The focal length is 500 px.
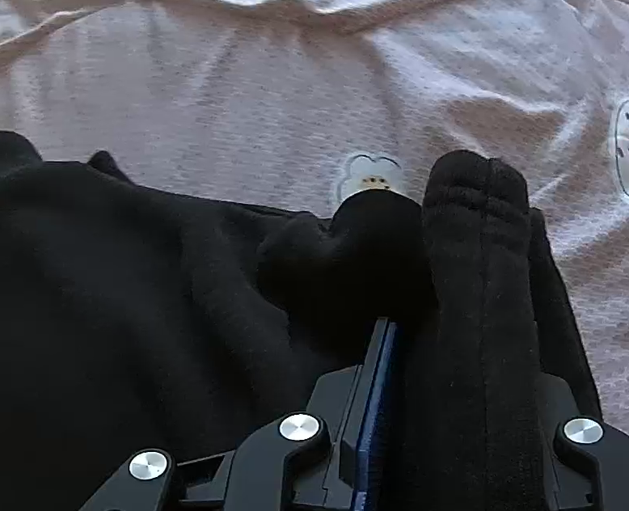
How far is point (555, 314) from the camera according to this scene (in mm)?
133

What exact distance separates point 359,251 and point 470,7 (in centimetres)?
18.1

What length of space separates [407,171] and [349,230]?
80mm

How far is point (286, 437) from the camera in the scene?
0.082 metres

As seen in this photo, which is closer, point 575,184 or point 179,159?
point 575,184

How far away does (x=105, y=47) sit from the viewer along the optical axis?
0.789 ft

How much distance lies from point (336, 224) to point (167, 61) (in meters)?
0.155

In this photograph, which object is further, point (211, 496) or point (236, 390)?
point (236, 390)

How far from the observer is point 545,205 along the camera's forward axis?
0.614 feet

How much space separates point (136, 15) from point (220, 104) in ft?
0.295

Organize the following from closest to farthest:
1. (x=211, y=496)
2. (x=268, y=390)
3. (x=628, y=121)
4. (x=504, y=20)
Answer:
1. (x=211, y=496)
2. (x=268, y=390)
3. (x=628, y=121)
4. (x=504, y=20)

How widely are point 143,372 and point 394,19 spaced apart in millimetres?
201

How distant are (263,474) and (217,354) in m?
0.061

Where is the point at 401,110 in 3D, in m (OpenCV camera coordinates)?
(0.037, -0.063, 0.208)

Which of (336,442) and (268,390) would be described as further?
(268,390)

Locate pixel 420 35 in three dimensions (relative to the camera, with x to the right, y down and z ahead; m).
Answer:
(0.049, -0.109, 0.226)

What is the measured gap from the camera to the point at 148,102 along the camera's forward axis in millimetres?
227

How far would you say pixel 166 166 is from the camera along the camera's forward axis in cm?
21.5

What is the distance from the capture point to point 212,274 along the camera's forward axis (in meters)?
0.139

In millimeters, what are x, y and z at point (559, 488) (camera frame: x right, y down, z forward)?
(37, 39, 68)

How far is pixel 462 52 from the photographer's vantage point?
22.0cm

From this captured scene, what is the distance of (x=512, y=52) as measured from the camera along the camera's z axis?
21.7 centimetres

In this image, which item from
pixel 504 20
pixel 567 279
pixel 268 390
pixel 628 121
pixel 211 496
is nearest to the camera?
pixel 211 496
